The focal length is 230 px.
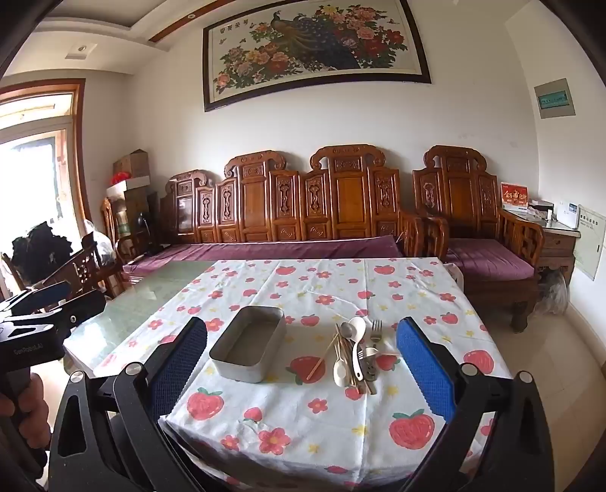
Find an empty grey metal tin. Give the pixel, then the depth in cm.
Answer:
[248,348], 51.7 cm

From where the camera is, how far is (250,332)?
57.4 cm

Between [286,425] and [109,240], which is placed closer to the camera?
[286,425]

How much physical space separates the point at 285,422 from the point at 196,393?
199 mm

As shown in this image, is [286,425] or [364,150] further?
[364,150]

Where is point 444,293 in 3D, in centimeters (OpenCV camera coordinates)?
(44.8, 11.9, 62.8)

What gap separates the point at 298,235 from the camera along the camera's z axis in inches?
65.37

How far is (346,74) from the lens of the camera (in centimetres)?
127.4

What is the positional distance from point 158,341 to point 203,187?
157.6 cm

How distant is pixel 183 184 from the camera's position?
6.080 feet

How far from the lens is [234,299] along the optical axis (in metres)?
0.750

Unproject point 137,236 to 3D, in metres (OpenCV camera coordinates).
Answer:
(-1.453, -0.170, 1.694)

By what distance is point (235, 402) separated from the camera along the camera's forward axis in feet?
1.216

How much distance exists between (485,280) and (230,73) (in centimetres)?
225.6

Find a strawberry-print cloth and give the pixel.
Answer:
[303,416]

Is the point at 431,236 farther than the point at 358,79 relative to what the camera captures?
No

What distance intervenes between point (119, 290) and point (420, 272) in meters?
2.205

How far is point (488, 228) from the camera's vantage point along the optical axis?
1.265m

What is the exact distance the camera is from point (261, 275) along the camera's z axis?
901mm
